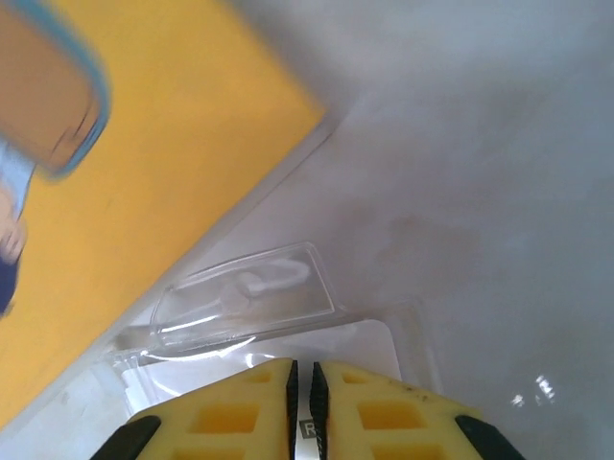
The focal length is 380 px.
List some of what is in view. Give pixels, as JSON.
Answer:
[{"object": "clear bubble", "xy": [249, 297]}]

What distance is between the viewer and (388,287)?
0.09 metres

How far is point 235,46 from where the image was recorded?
86mm

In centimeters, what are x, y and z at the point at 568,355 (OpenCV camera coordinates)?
(5.5, 2.5, 7.8)

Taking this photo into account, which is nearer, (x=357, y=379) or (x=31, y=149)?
(x=357, y=379)

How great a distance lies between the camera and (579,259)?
0.250 feet

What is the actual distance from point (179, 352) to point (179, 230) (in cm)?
3.5

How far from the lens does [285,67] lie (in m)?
0.09

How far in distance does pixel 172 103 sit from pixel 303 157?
3.5 cm

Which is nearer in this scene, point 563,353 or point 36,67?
point 563,353

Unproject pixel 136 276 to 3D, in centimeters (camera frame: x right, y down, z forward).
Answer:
(-4.6, 1.1, 10.1)

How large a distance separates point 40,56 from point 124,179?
0.04 m

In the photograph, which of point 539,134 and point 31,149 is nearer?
point 539,134

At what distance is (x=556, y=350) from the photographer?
0.08 m

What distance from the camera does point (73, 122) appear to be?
0.323ft

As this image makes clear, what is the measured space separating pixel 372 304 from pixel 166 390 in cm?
6.4

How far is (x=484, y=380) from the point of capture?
0.08 metres

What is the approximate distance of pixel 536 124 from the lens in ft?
0.25
